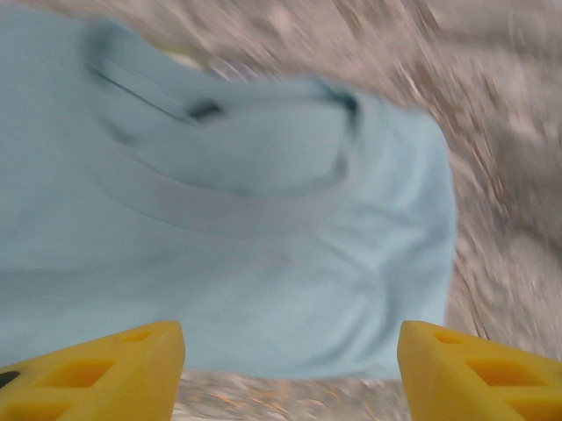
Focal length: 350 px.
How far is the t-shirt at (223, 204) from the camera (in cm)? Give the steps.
Real span ~ 16.7 cm
Edges: (217, 370), (229, 81)
Span in the image = sqrt((229 - 217)**2 + (370 - 81)**2) = 289 px
Depth = focal length * real span / span in the image = 350 * 16.7 / 289 = 20.2 cm
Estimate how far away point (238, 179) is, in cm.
20.1
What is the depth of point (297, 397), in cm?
19.6
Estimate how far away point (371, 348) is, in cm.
20.1
